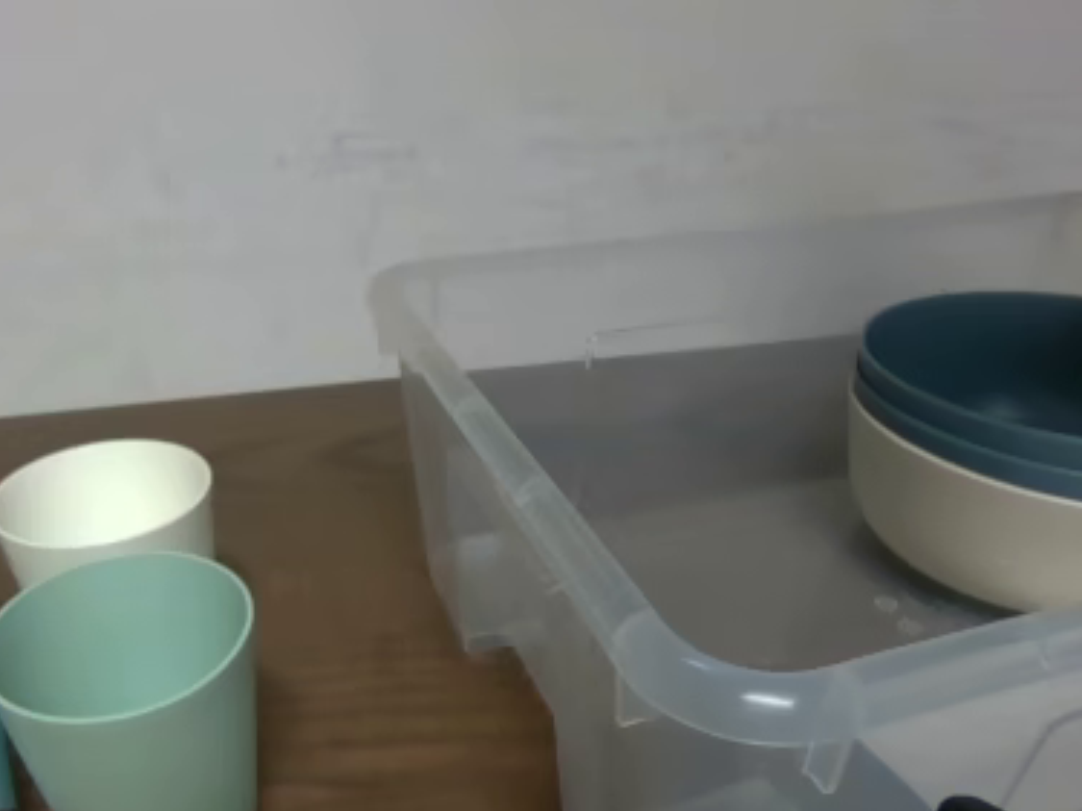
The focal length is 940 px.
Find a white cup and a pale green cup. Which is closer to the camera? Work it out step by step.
White cup: pixel (111, 500), depth ~ 36.5 cm
Pale green cup: pixel (116, 647), depth ~ 30.8 cm
Depths: 30.8 < 36.5
Closer to the camera: pale green cup
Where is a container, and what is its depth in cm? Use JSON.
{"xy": [789, 694], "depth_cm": 16.3}
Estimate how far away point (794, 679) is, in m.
0.165
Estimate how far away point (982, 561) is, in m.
0.360
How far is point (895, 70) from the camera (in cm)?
56.3
